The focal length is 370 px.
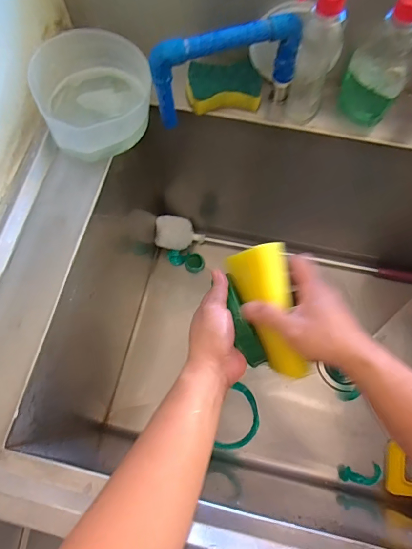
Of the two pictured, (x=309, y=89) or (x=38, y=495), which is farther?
(x=309, y=89)

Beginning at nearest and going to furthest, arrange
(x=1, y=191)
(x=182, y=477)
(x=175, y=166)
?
(x=182, y=477), (x=1, y=191), (x=175, y=166)

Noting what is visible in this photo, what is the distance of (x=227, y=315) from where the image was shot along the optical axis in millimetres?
395

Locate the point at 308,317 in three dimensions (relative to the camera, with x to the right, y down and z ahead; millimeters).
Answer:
(101, 43, 363)

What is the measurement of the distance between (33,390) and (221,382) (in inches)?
8.15

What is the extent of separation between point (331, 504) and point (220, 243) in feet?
1.856

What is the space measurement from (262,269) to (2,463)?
32.1 cm

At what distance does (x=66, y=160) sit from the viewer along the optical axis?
1.605ft

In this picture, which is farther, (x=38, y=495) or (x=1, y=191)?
(x=1, y=191)

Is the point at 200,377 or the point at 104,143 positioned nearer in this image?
the point at 200,377

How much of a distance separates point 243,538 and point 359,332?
0.219 meters

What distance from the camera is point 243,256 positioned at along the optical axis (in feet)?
1.356

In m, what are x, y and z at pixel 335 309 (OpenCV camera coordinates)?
(0.130, 0.035, 0.370)

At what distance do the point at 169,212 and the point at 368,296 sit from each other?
47.5cm

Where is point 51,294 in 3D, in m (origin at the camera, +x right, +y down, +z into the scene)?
(-0.176, 0.022, 0.419)

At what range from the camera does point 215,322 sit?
38.2cm

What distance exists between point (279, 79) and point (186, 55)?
0.460 ft

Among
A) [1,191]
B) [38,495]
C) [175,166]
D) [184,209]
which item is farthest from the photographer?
[175,166]

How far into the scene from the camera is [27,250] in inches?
17.43

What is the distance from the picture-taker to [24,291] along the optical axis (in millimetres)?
423

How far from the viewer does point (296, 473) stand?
0.695 m

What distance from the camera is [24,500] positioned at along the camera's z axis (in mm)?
347

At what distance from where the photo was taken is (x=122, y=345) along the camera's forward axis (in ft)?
2.550
